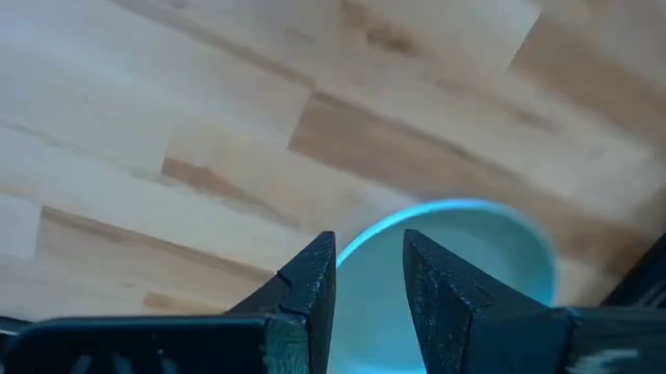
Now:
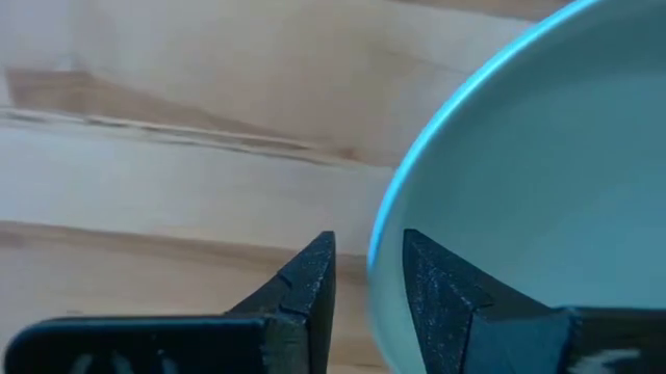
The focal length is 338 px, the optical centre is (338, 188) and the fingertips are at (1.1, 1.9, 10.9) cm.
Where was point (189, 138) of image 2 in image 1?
[245, 209]
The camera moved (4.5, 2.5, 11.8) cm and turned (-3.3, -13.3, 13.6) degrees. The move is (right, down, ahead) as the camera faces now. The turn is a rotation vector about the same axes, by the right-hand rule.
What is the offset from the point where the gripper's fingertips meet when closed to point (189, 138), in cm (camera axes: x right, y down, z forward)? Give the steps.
Match in image 1: (245, 209)
Lens distortion: small
With the camera's turn undone = (245, 209) rotated by (3.3, 13.3, -13.6) degrees = (330, 201)
Parallax in x = 330 - 189 = 141 px
Pixels from centre = 330 - 338 = -8 px
Depth = (focal length * move right - pixels from centre * move ahead) / parallax = (338 * 4.5 - (-8) * 11.8) / 141 = (1521 - (-94.4)) / 141 = 1615.4 / 141 = 11.5 cm
Right of the camera = (x - centre x) * depth / focal length = (189 - 338) * 11.5 / 338 = -5.1 cm
Down from the camera = (y - centre y) * depth / focal length = (138 - 188) * 11.5 / 338 = -1.7 cm
From the fingertips = (right, down, depth) - fingertips = (-5.1, -1.7, 11.5) - (1.1, 1.9, 10.9) = (-6.2, -3.6, 0.6) cm
If I closed now, would that point be between the fingertips? no
